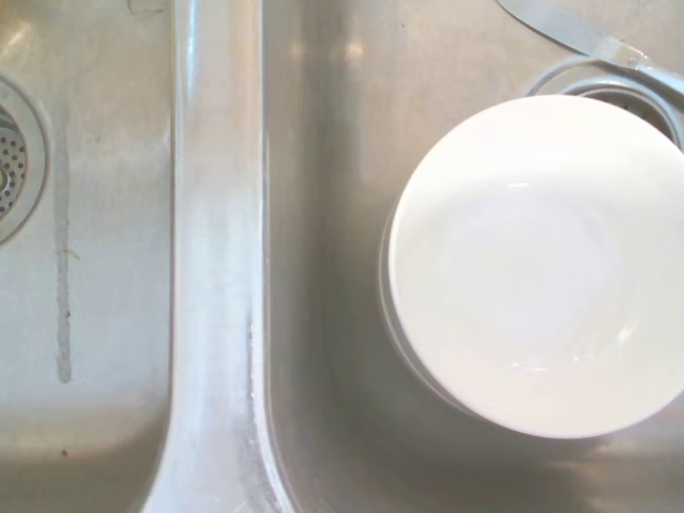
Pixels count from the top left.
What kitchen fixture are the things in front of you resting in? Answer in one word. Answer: Sink
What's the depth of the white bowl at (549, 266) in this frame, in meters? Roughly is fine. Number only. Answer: 0.32
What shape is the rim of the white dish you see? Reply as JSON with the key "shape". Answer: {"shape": "round"}
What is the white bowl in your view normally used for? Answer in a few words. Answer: Holding or serving food
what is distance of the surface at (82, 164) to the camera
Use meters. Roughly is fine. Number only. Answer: 0.41
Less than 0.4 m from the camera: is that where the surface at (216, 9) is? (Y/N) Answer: Y
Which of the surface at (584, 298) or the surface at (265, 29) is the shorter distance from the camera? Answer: surface at (265, 29)
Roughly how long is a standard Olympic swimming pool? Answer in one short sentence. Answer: An Olympic swimming pool is 50 metres long.
